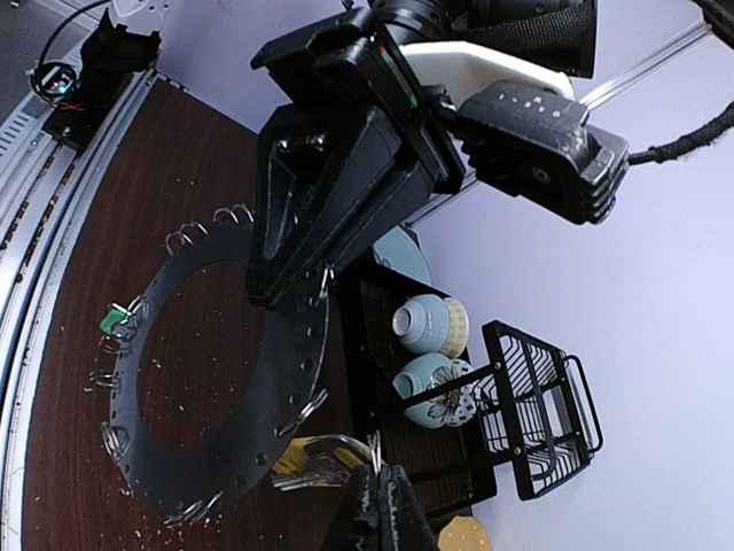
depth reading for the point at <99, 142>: 0.407 meters
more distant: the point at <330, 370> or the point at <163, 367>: the point at <330, 370>
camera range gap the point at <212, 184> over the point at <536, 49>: 0.385 meters
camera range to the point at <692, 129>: 0.561 meters
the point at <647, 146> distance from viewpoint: 0.631 meters
